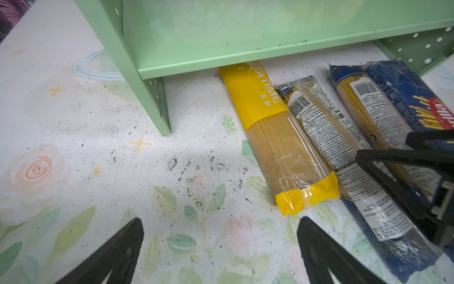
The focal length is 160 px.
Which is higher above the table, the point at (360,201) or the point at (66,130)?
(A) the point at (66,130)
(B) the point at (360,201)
B
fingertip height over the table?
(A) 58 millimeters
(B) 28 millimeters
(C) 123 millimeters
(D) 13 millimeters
C
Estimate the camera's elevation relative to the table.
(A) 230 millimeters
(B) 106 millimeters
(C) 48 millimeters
A
